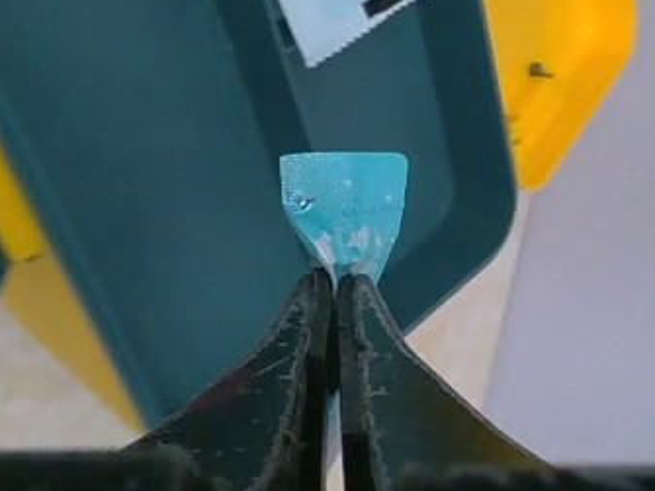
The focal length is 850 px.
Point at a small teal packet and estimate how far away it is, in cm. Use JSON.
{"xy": [345, 206], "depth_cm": 14.1}
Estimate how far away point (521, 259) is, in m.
0.542
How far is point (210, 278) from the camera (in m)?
0.253
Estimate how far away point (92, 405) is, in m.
0.356
